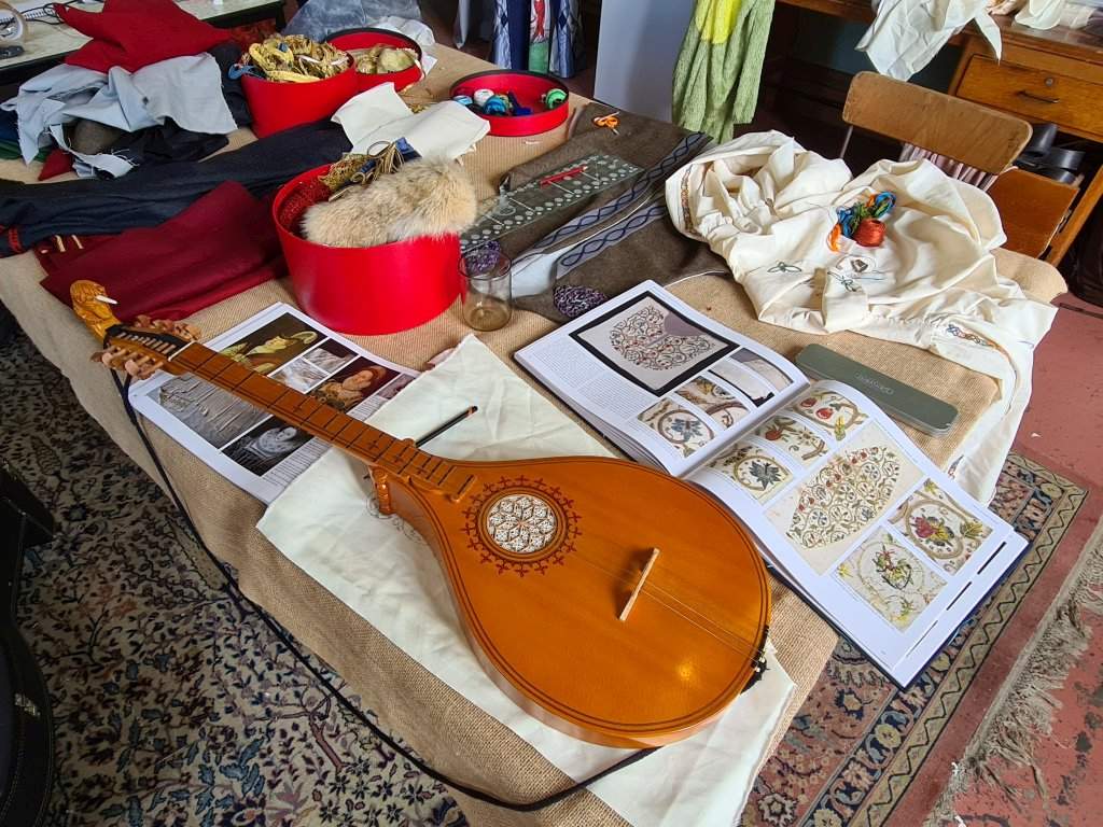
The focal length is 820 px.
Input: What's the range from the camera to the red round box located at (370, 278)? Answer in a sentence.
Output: The camera is 971 mm from the red round box located at (370, 278).
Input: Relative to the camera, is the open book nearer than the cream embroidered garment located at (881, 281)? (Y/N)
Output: Y
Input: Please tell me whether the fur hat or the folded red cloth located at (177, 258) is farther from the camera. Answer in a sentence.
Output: The farther one is the folded red cloth.
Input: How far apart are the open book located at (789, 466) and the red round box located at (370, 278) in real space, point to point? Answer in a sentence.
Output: They're about 525 mm apart.
